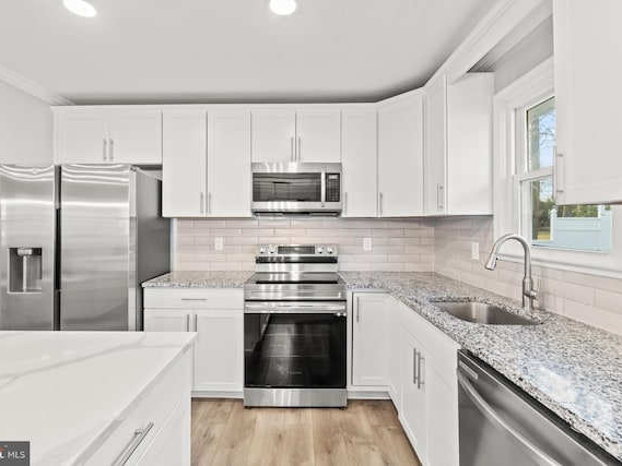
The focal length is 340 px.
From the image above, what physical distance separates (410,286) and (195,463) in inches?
67.8

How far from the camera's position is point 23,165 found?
2.35 meters

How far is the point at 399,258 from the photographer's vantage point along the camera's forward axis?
125 inches

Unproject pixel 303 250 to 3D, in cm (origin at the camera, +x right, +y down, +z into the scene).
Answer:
(-7, 16, 304)

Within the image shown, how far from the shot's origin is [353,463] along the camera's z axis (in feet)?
6.34

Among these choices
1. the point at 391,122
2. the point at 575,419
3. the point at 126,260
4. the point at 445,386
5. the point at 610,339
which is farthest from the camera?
the point at 391,122

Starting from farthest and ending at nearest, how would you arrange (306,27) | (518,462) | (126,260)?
(126,260) → (306,27) → (518,462)

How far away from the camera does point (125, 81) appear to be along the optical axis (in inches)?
101

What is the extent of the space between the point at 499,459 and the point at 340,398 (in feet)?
5.09

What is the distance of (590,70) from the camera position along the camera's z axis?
3.31 feet

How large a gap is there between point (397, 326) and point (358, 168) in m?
1.31

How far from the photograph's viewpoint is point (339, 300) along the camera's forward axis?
97.8 inches

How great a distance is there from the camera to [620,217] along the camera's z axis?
137 cm

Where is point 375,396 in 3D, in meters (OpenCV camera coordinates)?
(0.49, 1.25, 2.58)

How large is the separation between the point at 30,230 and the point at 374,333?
2.55 m

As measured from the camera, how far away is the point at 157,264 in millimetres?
2801

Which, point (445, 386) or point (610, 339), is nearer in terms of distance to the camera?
point (610, 339)

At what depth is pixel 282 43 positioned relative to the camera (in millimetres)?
2077

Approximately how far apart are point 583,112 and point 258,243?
252 cm

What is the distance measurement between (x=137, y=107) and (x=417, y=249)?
275cm

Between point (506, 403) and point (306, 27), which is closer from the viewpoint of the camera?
point (506, 403)

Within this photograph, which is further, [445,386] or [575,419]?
[445,386]

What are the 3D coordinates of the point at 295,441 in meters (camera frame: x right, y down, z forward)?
(-0.10, 1.30, 2.11)
